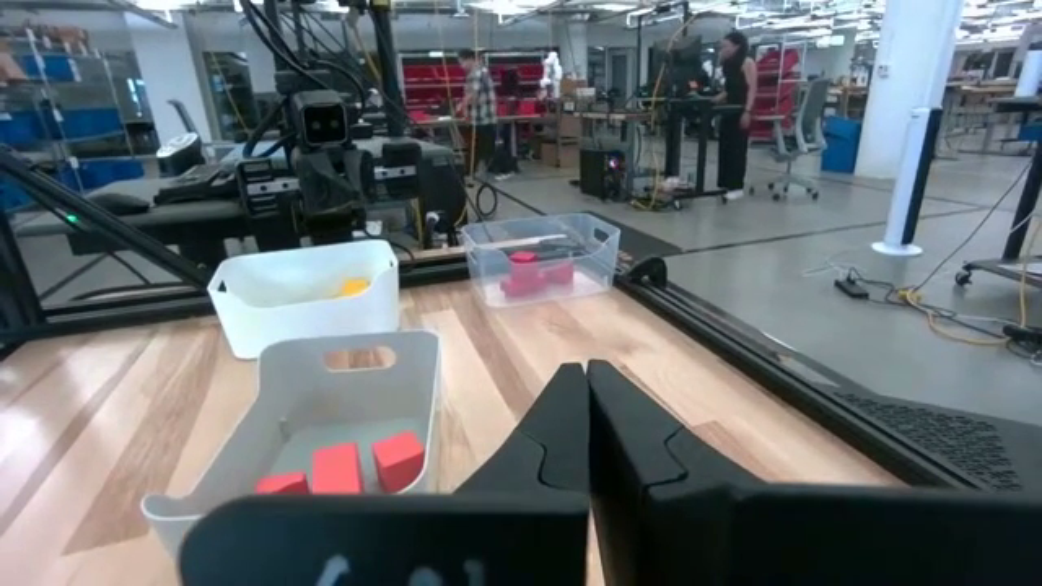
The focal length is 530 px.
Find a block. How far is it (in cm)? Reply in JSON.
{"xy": [337, 479], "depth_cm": 33.1}
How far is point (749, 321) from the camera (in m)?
2.576
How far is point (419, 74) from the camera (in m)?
4.720
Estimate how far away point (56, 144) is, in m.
4.153
